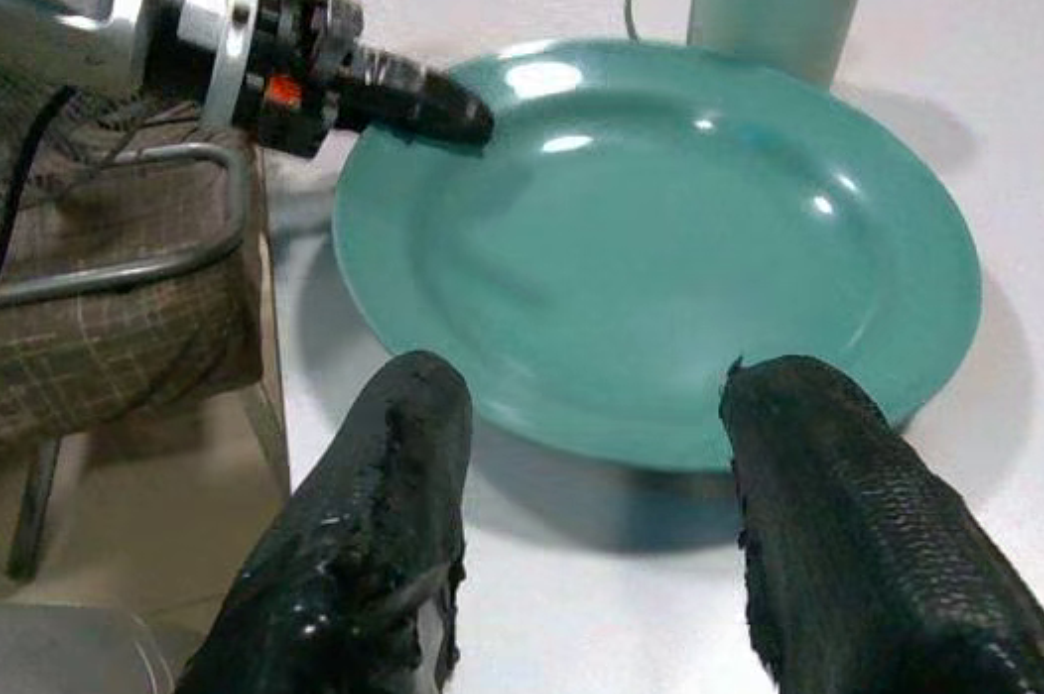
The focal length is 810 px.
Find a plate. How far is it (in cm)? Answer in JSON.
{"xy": [669, 215], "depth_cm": 33.8}
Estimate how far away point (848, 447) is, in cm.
7.1
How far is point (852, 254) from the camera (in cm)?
31.2
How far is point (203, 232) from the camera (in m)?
0.78
